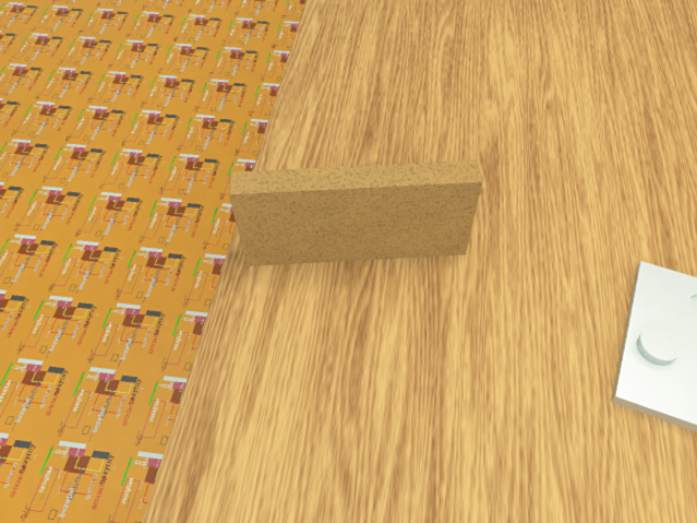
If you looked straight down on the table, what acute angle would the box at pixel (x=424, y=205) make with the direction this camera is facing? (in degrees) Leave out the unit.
88
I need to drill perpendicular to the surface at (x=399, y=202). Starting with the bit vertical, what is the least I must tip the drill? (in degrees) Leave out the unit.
90
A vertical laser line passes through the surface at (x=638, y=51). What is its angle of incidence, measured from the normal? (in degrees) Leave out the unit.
0
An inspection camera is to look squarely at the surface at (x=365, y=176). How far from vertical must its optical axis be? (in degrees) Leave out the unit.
0
